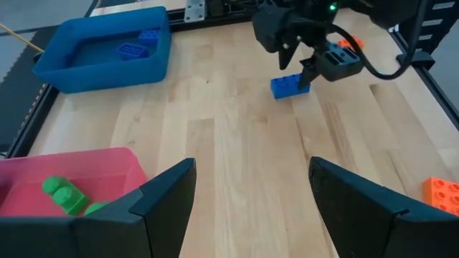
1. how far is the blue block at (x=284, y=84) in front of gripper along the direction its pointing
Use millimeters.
~308mm
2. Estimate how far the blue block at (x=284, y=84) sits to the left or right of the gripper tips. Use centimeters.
right 8.0cm
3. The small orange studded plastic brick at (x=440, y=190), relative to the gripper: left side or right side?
right
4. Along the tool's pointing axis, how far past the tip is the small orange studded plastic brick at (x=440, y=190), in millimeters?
~149mm
